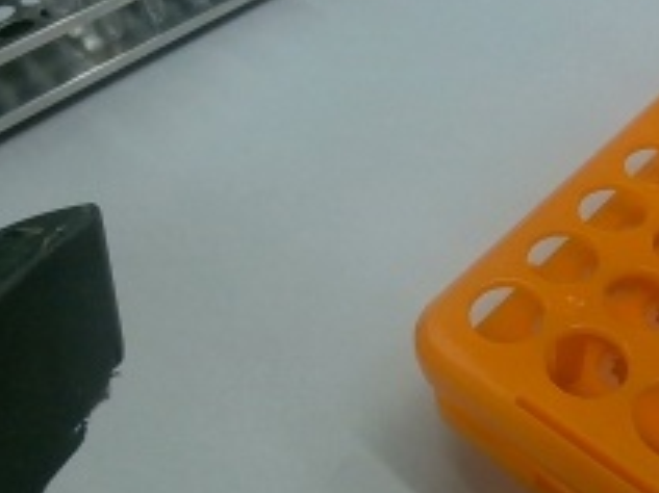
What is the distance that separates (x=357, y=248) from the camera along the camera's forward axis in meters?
0.25

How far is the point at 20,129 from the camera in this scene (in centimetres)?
36.3

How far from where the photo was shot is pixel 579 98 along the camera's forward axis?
0.29m

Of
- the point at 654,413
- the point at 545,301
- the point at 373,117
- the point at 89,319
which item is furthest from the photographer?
the point at 373,117

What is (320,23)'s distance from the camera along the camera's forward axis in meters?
0.38

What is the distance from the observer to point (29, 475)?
0.244 ft

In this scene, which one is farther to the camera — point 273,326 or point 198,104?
point 198,104

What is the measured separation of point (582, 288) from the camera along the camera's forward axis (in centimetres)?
15.8

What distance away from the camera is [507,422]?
0.14m

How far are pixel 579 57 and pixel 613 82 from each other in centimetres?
2.6

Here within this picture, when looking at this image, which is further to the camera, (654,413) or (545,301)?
(545,301)

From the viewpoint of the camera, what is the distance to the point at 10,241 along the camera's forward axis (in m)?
0.08

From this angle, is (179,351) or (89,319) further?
(179,351)

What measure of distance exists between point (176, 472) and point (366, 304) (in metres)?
0.08

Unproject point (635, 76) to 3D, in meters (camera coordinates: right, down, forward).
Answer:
(0.138, -0.077, 0.290)

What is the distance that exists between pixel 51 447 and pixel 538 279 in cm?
11.9

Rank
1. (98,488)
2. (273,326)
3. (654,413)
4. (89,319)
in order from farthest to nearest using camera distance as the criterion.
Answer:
(273,326), (98,488), (654,413), (89,319)

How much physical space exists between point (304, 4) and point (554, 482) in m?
0.33

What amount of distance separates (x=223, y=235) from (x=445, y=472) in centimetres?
13.3

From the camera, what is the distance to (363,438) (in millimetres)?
199

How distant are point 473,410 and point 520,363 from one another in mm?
16

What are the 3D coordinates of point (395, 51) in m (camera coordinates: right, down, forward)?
(0.034, -0.100, 0.345)

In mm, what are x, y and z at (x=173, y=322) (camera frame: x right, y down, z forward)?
(-54, 27, 248)
